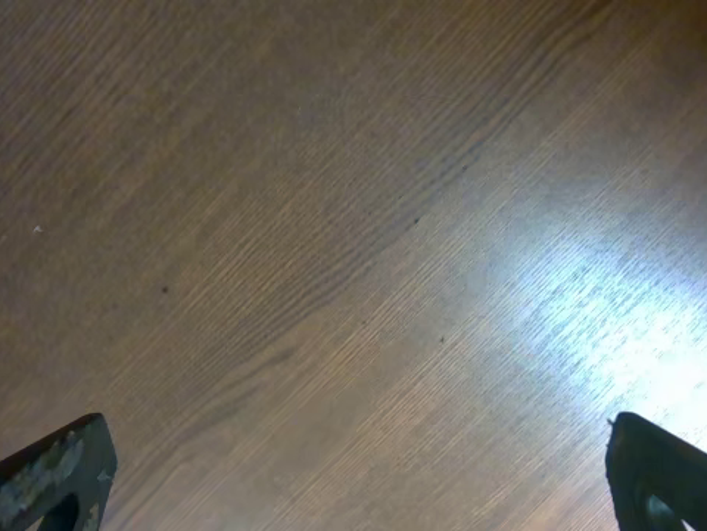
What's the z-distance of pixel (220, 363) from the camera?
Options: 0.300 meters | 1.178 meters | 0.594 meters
0.300 meters
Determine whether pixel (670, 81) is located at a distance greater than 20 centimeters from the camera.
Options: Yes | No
Yes
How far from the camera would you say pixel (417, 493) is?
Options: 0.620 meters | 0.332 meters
0.332 meters
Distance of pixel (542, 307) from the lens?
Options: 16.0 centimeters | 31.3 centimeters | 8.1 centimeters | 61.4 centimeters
31.3 centimeters
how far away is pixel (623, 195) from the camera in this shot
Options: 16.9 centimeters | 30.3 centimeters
30.3 centimeters
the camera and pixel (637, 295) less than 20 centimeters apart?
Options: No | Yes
No
